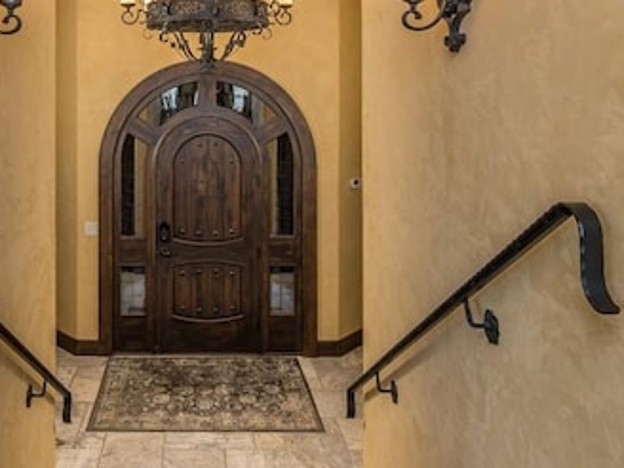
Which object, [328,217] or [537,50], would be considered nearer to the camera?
[537,50]

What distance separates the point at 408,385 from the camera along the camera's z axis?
9.71 ft

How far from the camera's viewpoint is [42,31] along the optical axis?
10.3 feet

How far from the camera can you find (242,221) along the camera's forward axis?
6.86 metres

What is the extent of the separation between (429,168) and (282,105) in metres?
4.17

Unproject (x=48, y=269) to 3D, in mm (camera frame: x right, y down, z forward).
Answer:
(-1062, 142, 3345)

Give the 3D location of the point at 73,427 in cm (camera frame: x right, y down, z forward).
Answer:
(-146, 118, 509)

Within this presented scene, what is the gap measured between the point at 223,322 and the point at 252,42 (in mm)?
2250

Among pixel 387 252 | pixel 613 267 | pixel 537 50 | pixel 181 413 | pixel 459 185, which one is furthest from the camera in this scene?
pixel 181 413

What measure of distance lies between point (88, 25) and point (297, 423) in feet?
11.4

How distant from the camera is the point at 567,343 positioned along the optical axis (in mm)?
1811

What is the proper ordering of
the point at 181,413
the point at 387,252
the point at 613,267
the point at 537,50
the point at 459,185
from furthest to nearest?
the point at 181,413 > the point at 387,252 > the point at 459,185 > the point at 537,50 > the point at 613,267

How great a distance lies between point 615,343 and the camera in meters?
1.64

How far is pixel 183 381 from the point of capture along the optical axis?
6.13 metres

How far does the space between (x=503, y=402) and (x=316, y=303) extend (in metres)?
4.76

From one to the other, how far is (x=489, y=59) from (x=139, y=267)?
502cm

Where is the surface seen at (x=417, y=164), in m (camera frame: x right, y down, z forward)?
(0.34, -0.23, 2.79)

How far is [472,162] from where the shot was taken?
2307 millimetres

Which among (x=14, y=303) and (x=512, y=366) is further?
(x=14, y=303)

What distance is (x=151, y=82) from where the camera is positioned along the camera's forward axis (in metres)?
6.59

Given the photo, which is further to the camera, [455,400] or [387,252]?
[387,252]

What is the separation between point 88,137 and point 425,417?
15.1 feet

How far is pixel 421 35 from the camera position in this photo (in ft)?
8.91
